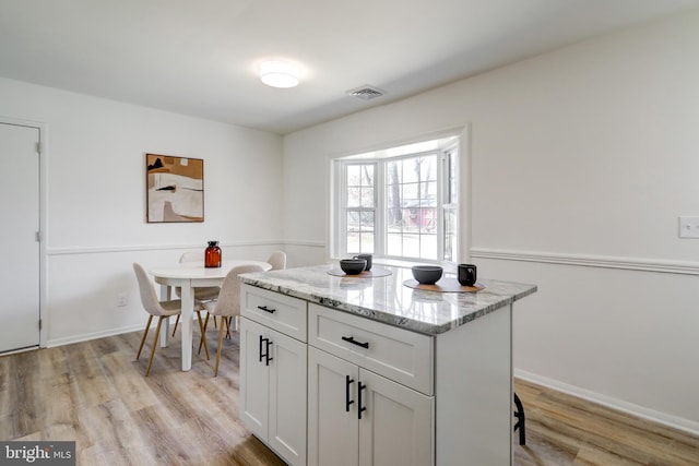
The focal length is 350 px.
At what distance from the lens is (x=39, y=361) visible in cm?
289

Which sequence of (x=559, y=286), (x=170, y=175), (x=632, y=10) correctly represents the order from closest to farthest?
(x=632, y=10), (x=559, y=286), (x=170, y=175)

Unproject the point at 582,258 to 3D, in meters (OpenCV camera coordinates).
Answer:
(1.56, 0.17, 2.33)

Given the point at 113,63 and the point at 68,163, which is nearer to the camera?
the point at 113,63

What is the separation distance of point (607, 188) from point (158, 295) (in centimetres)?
412

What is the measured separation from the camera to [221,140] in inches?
169

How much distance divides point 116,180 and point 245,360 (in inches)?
108

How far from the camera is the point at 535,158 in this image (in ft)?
8.32

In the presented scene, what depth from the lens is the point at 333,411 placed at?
1374mm

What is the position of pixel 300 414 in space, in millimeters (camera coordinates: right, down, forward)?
(-212, 791, 1522)

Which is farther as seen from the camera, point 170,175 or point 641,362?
point 170,175

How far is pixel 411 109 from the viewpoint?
10.9ft

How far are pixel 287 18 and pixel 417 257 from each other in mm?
2513

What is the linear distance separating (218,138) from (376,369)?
3.88 metres

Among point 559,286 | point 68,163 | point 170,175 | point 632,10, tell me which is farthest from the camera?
point 170,175

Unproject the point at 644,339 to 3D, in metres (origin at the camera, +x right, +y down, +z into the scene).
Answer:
(1.81, 0.66, 2.13)

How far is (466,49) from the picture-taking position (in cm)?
243

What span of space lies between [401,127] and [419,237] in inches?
45.3

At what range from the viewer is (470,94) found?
9.48 ft

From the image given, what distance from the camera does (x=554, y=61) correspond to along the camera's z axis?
2.43 metres

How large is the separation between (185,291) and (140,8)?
75.4 inches

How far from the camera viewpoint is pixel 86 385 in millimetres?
2490

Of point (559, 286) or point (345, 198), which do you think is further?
point (345, 198)
